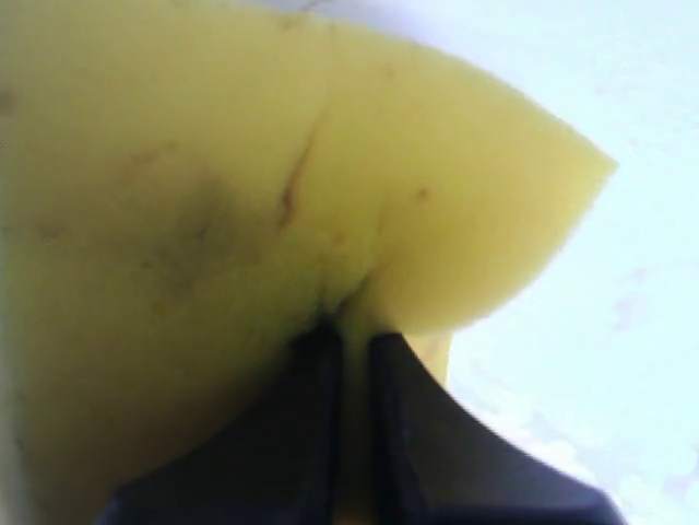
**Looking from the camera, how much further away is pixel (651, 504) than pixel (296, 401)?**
3.7 inches.

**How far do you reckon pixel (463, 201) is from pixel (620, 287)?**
2.6 inches.

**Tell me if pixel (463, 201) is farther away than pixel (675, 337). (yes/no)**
No.

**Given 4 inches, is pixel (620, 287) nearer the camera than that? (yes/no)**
No.

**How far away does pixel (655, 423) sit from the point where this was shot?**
6.8 inches.

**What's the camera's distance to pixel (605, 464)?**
6.7 inches.

